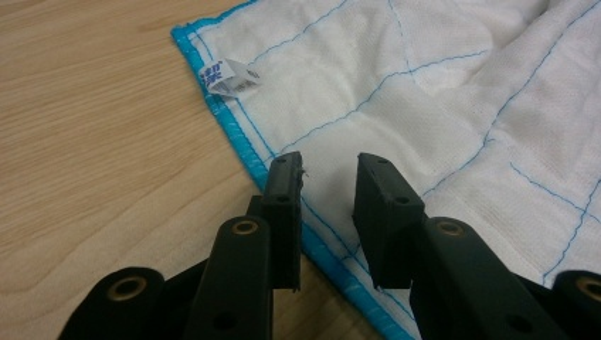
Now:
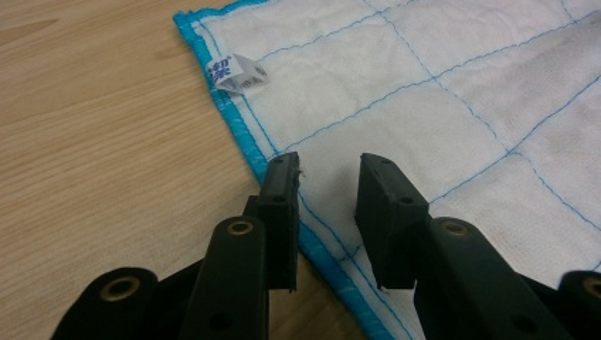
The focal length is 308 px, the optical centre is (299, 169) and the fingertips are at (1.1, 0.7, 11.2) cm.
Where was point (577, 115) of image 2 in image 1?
[538, 93]
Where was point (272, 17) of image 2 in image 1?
[261, 16]
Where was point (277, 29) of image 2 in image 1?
[264, 26]
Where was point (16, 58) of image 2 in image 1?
[6, 29]
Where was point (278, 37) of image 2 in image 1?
[266, 33]
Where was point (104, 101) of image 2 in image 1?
[89, 65]
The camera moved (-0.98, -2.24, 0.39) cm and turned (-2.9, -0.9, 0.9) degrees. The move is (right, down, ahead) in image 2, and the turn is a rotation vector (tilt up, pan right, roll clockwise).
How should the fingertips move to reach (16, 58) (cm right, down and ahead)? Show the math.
Match in image 1: (6, 29)
Lens distortion: small
Corrected for the turn = (6, 29) rotated by (2.9, 0.9, -0.9) degrees = (6, 17)
Parallax in y = 17 - 58 = -41 px
Pixels from centre = 17 - 169 = -152 px
Depth = (focal length * move down - pixels from centre * move ahead) / parallax = (308 * (-2.24) - (-152) * 0.39) / (-41) = (-689.92 - (-59.28)) / (-41) = -630.64 / (-41) = 15.4 cm
Right of the camera: about -14.3 cm
Down from the camera: about -5.6 cm
From the fingertips = (right, down, depth) - fingertips = (-14.3, -5.6, 15.4) - (1.1, 0.7, 11.2) = (-15.4, -6.3, 4.2) cm
Between the fingers? no
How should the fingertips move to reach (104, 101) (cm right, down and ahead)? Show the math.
Match in image 1: (89, 65)
Lens distortion: small
Corrected for the turn = (89, 65) rotated by (2.9, 0.9, -0.9) degrees = (91, 52)
Parallax in y = 52 - 101 = -49 px
Pixels from centre = 52 - 169 = -117 px
Depth = (focal length * move down - pixels from centre * move ahead) / parallax = (308 * (-2.24) - (-117) * 0.39) / (-49) = (-689.92 - (-45.63)) / (-49) = -644.29 / (-49) = 13.1 cm
Right of the camera = (x - centre x) * depth / focal length = (104 - 299) * 13.1 / 308 = -8.3 cm
Down from the camera = (y - centre y) * depth / focal length = (101 - 169) * 13.1 / 308 = -2.9 cm
From the fingertips = (right, down, depth) - fingertips = (-8.3, -2.9, 13.1) - (1.1, 0.7, 11.2) = (-9.4, -3.6, 1.9) cm
Between the fingers? no
